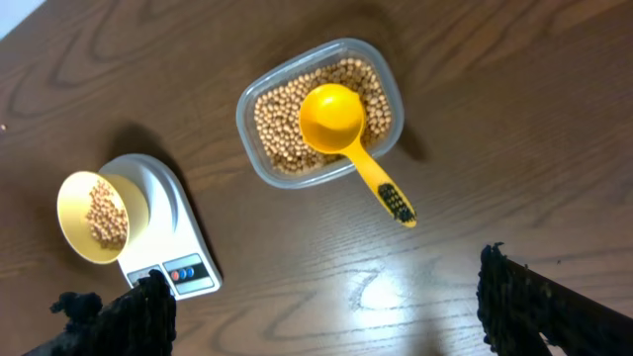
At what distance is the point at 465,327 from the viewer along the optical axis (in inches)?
14.76

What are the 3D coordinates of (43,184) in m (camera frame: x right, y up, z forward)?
(-0.451, -0.014, 0.530)

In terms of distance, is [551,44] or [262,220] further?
[262,220]

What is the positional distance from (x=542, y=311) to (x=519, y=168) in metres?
0.32

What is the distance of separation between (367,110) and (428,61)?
9.2 cm

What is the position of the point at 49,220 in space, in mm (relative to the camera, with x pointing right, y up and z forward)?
(-447, -74, 539)

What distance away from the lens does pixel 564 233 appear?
12.99 inches

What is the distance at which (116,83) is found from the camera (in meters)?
0.46

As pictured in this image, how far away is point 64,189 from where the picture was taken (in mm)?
407

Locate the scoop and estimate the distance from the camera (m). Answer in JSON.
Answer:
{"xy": [332, 117], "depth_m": 0.314}

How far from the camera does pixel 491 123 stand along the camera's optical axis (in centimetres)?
33.3

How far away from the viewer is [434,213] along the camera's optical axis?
364 millimetres

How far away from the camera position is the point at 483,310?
8.4 centimetres

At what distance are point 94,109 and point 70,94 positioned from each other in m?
0.05

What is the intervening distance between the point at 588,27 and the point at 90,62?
0.61 metres

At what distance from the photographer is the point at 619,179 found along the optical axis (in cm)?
30.9

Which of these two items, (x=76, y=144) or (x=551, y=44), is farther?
(x=76, y=144)

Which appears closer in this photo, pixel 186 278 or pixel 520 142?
pixel 520 142
